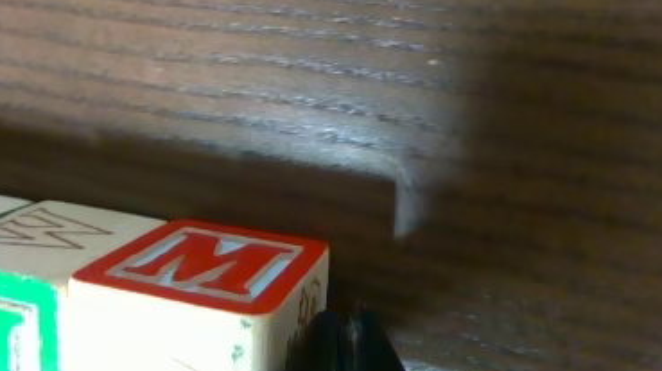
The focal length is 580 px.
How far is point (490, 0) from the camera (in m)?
0.086
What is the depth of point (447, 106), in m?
0.090
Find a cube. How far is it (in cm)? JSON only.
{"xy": [191, 307], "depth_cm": 7.6}
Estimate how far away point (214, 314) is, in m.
0.076
